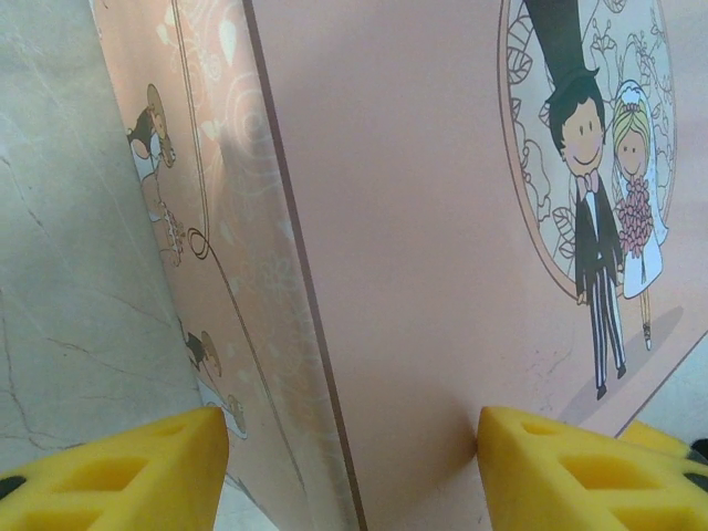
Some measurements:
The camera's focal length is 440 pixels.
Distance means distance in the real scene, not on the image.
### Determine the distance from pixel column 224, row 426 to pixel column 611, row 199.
About 127 millimeters.

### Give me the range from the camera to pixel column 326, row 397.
About 74 millimeters.

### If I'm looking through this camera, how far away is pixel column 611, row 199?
About 132 millimeters.

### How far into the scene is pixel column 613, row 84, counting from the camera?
About 130 millimeters.

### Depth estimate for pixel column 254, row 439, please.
About 107 millimeters.

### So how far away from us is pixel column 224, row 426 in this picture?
About 92 millimeters.

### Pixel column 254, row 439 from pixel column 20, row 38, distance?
About 119 millimeters.

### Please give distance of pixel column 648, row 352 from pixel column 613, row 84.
About 92 millimeters.

